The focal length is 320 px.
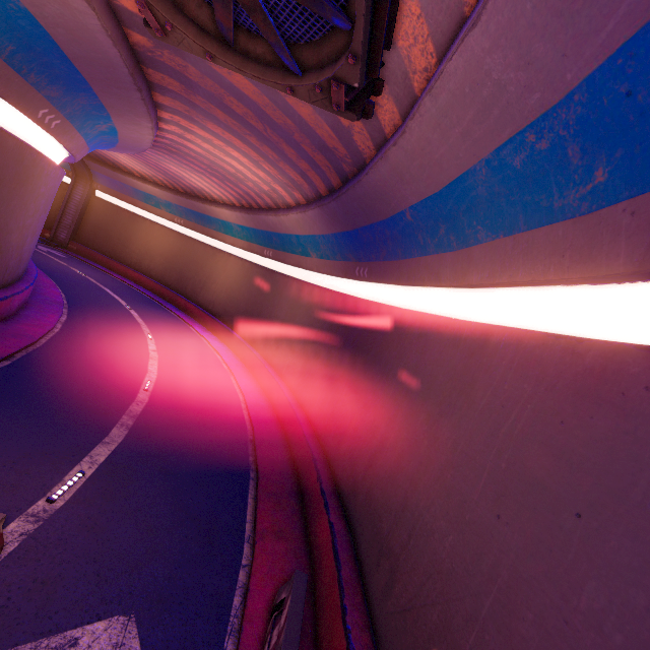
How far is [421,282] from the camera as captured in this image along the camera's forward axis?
10008 mm

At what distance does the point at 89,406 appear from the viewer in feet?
38.2

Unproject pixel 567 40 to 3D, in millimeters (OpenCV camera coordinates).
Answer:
(2782, -3272, 3732)

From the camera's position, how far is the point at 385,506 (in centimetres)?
764

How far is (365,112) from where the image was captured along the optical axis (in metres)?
7.59

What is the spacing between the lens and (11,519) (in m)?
6.77

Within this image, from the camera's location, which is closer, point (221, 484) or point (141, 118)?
point (221, 484)

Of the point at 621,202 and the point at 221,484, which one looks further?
the point at 221,484

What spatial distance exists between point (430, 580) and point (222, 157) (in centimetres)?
2048

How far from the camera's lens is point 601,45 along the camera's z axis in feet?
11.5

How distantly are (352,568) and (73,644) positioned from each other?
527 centimetres

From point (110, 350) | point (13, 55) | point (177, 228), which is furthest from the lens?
point (177, 228)

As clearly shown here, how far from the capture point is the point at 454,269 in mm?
8273

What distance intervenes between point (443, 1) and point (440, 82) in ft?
3.34

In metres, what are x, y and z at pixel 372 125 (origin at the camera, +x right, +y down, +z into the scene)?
(1.30, -5.47, 8.91)

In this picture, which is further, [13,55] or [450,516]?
[13,55]

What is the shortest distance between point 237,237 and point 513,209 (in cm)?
2890

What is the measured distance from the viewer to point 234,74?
32.8 feet

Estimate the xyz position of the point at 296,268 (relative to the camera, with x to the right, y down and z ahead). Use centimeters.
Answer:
(-222, -432, 2492)

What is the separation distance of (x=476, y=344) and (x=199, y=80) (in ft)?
40.2

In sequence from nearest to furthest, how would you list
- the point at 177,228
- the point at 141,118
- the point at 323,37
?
the point at 323,37, the point at 141,118, the point at 177,228

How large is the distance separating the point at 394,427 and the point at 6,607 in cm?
818

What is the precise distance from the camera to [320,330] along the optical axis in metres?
18.3
